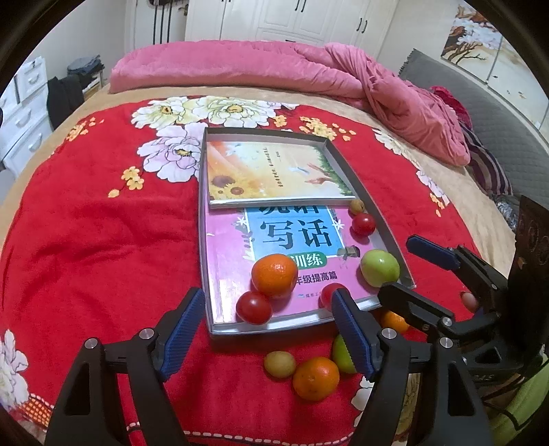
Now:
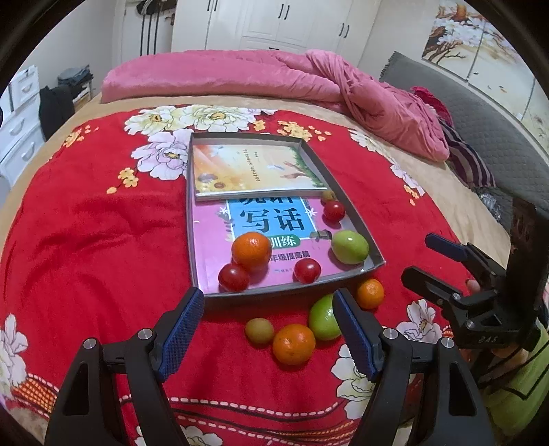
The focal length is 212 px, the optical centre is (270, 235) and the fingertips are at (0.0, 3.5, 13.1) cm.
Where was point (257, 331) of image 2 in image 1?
[277, 364]
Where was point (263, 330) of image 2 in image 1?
[283, 364]
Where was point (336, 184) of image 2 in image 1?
[365, 192]
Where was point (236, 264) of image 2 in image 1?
[257, 291]
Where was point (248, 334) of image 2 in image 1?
[267, 368]
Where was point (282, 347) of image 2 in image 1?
[305, 385]
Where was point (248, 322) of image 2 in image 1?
[268, 355]
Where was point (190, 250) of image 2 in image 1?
[202, 268]
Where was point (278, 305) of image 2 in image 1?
[301, 336]
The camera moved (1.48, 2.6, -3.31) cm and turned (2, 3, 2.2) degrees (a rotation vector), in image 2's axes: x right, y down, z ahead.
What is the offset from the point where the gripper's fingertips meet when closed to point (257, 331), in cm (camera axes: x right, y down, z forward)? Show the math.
Same point in image 1: (277, 364)
Lens distortion: too large to triangulate
Estimated depth: about 18.1 cm
Right of the camera: about -1.2 cm
Down from the camera: about 8.9 cm
Offset = (right, down, depth) - fingertips = (-1.2, 8.9, 18.1) - (0.0, 3.5, 13.1) = (-1.2, 5.4, 5.0) cm
Would the fingertips close on that exact spot? no
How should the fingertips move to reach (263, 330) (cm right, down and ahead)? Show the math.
Same point in image 1: (283, 364)
Lens distortion: too large to triangulate
Estimated depth: about 18.2 cm
Right of the camera: about -0.7 cm
Down from the camera: about 8.9 cm
Offset = (right, down, depth) - fingertips = (-0.7, 8.9, 18.2) - (0.0, 3.5, 13.1) = (-0.7, 5.4, 5.1) cm
Would the fingertips close on that exact spot? no
